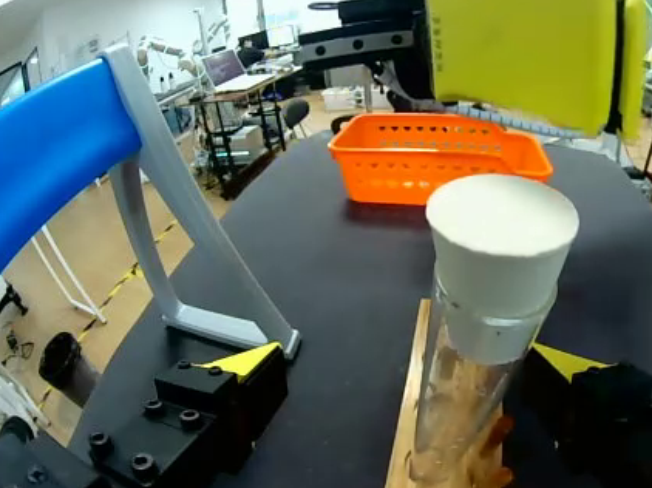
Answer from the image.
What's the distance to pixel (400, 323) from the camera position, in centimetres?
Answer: 28.9cm
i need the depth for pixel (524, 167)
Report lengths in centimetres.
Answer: 43.6cm
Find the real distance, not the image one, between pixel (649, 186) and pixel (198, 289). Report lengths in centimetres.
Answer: 249.9cm
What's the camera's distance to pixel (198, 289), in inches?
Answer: 14.8in
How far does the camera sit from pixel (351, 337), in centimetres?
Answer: 28.8cm
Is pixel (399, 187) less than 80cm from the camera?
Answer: yes
